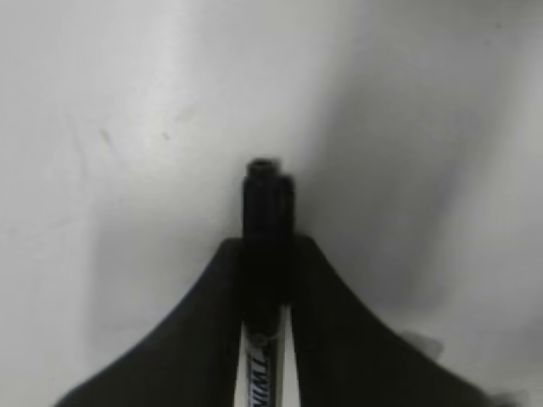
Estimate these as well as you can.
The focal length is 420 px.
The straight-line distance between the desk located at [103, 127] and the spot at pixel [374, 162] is 2.5 inches.
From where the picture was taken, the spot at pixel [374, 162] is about 3.8 inches away.
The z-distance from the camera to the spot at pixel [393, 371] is 2.5 inches.
